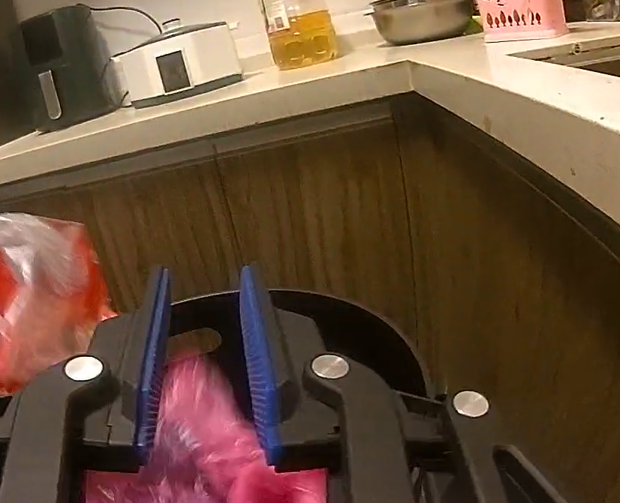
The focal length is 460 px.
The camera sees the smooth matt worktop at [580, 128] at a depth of 0.223 m.
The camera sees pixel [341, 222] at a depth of 0.780 m.
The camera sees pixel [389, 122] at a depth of 0.708 m.
